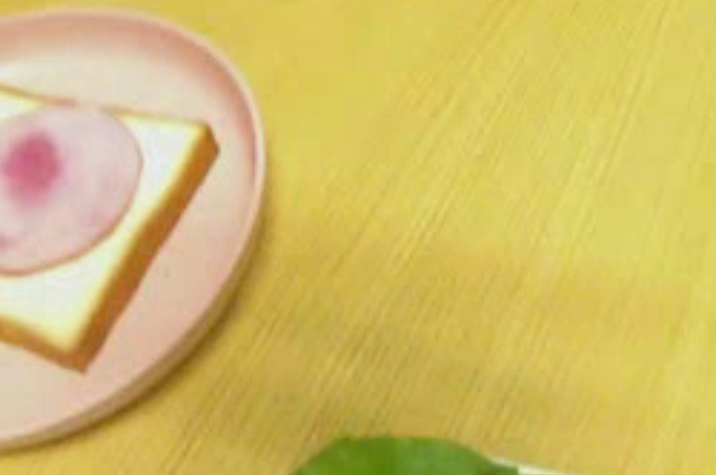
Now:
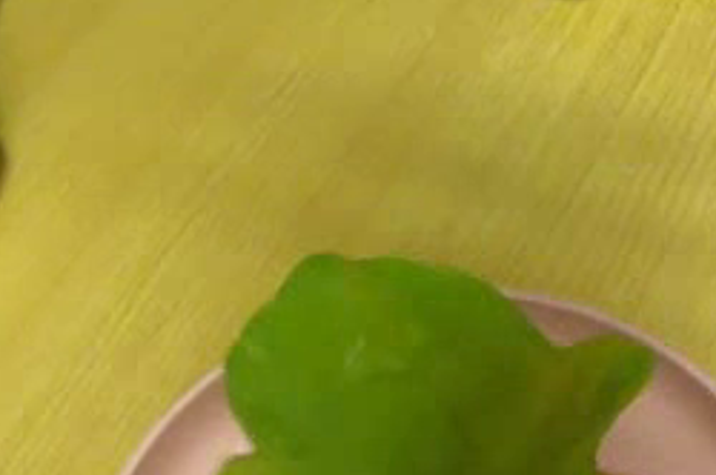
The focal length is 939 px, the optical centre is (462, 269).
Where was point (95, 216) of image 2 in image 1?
out of view
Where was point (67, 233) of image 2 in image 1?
out of view
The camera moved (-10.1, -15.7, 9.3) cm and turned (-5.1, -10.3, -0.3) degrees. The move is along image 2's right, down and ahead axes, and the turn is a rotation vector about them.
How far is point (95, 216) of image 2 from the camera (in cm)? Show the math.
In image 1: out of view, so can't triangulate
Depth ≈ 33.8 cm
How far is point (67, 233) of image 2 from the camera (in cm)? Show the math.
In image 1: out of view, so can't triangulate
Depth ≈ 33.4 cm
